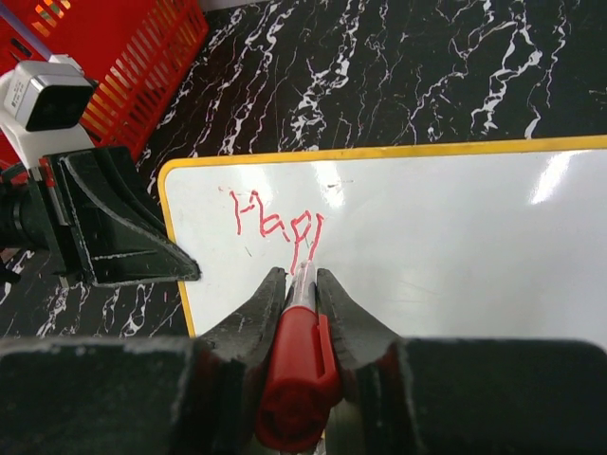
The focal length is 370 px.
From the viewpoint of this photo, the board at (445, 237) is 19.9 centimetres away.
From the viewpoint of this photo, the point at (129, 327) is 42.6 centimetres away.
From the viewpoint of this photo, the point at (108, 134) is 50.8 centimetres away.
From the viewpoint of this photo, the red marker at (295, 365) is 7.3 centimetres away.
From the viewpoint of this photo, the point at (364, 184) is 20.9 centimetres away.
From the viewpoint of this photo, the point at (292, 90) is 50.7 centimetres away.
